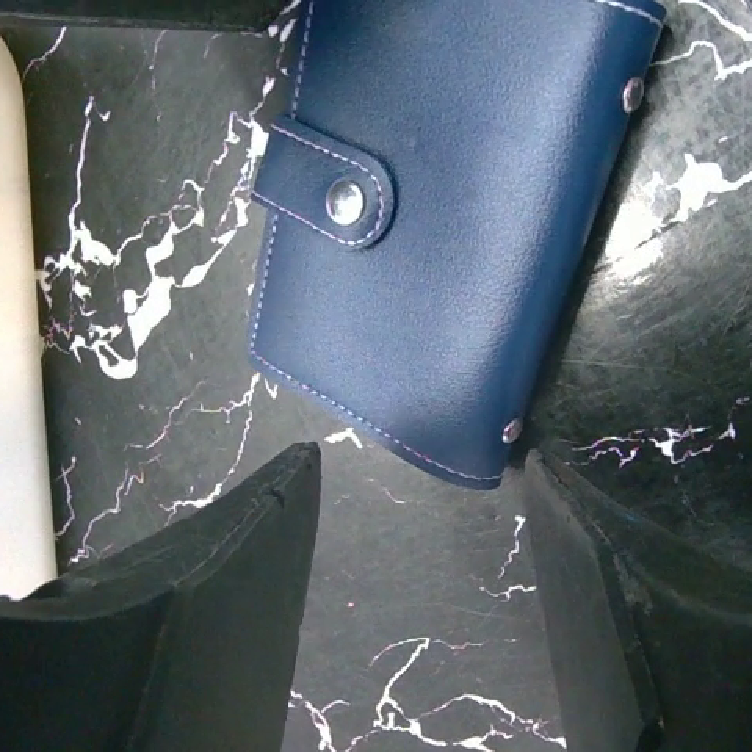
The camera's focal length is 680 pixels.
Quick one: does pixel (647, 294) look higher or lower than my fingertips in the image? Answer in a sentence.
In the image, pixel (647, 294) appears higher than the fingertips.
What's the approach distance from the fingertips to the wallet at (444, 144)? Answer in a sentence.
Ignoring sideways offset, the wallet is ahead of the fingertips along the tool axis by 4.4cm.
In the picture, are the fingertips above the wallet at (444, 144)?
No.
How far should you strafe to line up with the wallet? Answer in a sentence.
The lateral move that lines the hand up with the wallet is 0.5cm to the right.
